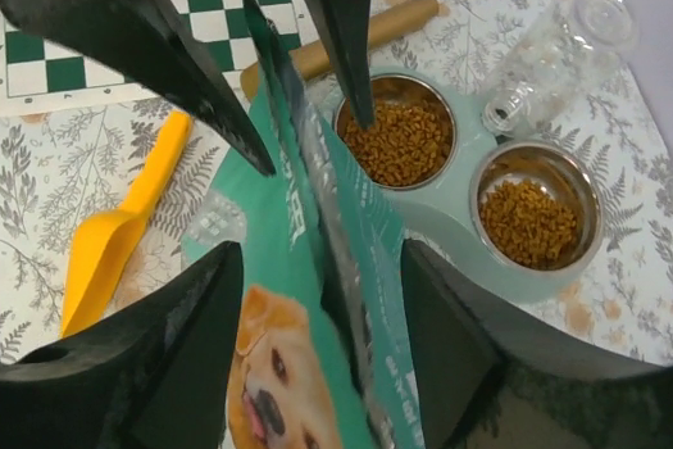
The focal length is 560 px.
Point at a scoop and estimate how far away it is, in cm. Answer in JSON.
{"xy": [109, 232], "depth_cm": 45.7}
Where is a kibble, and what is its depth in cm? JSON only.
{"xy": [528, 222], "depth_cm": 54.1}
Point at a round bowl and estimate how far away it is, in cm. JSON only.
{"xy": [396, 87], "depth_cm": 54.7}
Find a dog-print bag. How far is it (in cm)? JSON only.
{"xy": [321, 397], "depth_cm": 21.6}
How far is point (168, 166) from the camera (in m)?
0.514
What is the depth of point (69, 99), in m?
0.545
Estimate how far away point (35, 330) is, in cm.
48.2
